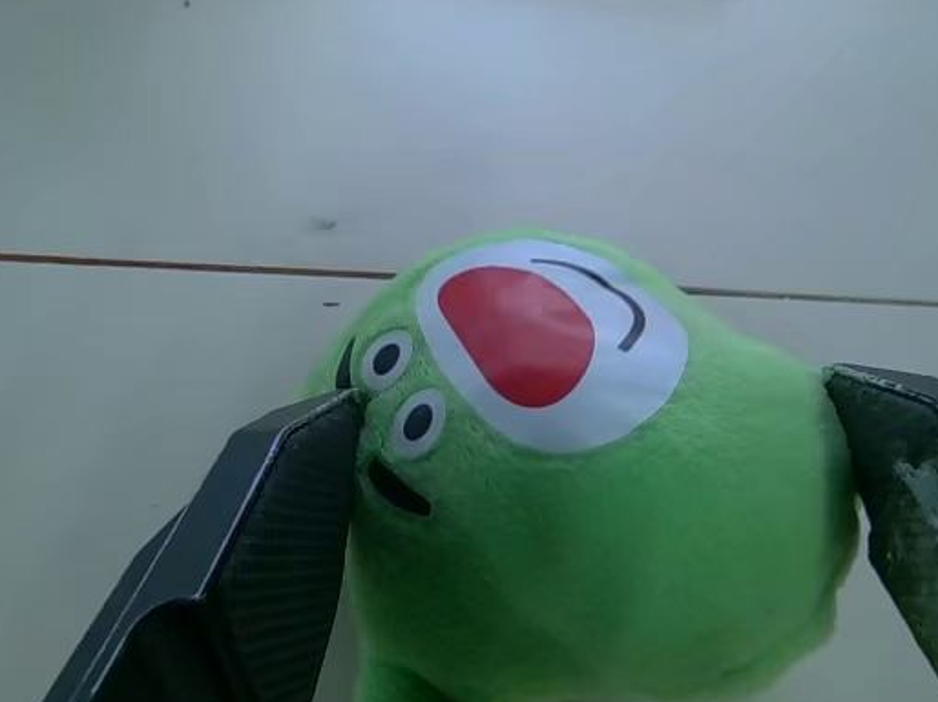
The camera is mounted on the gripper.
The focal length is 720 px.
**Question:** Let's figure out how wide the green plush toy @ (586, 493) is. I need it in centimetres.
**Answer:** Width-wise, the green plush toy @ (586, 493) comes in at 6.6 centimetres.

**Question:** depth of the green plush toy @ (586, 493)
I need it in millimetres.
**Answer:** The camera is separated from the green plush toy @ (586, 493) by 84 millimetres.

